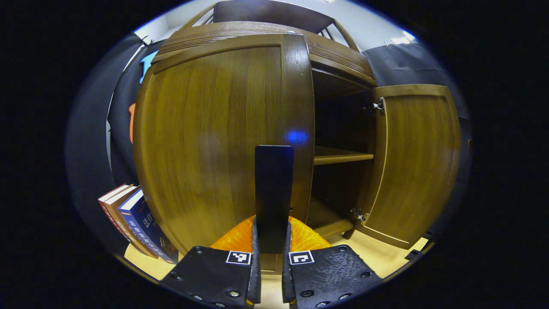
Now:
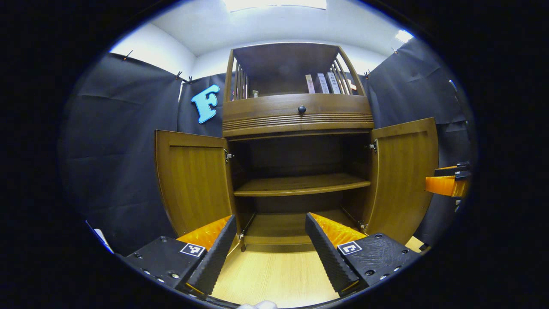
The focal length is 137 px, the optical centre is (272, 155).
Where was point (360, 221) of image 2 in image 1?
[354, 210]
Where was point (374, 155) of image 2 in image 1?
[380, 118]
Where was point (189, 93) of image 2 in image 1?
[142, 54]
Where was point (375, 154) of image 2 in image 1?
[382, 116]
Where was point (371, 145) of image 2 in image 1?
[375, 104]
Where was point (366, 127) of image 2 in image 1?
[368, 82]
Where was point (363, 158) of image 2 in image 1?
[360, 126]
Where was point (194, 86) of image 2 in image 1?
[151, 47]
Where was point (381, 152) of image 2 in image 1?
[391, 113]
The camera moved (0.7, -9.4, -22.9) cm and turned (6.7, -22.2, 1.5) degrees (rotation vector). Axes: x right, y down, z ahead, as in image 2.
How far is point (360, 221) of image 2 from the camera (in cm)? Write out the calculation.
Same point in image 1: (354, 210)
Lens distortion: too large to triangulate
Depth by eye ~ 43.9 cm
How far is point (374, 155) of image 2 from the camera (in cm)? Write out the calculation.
Same point in image 1: (380, 118)
Lens distortion: too large to triangulate
Depth by eye ~ 37.7 cm
